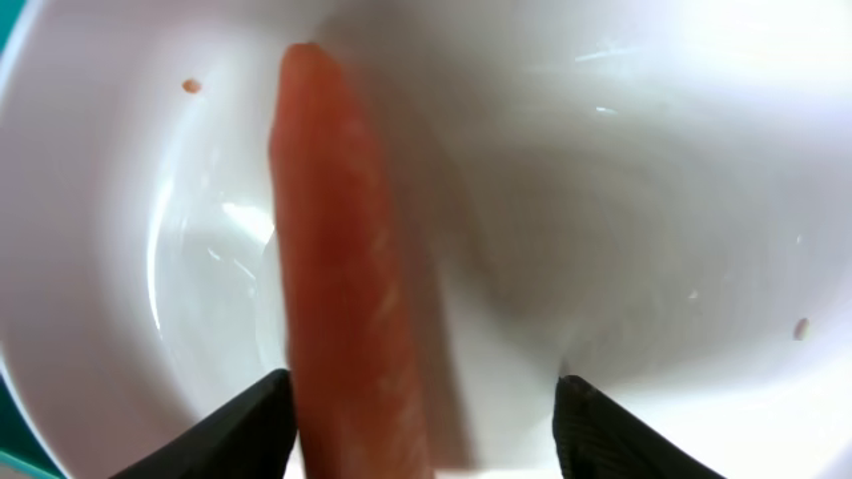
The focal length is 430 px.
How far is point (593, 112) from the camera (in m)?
0.07
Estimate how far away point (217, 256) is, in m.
0.09
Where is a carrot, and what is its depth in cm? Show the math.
Position in the image: (350, 353)
Opposite edges: (282, 272), (397, 256)
Size in the image = √((397 − 282)² + (272 − 256)²) = 116 px
True size ≈ 2.2 cm
Distance = focal length × true size ÷ size in the image = 430 × 2.2 ÷ 116 = 8.2 cm
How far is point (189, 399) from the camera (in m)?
0.10
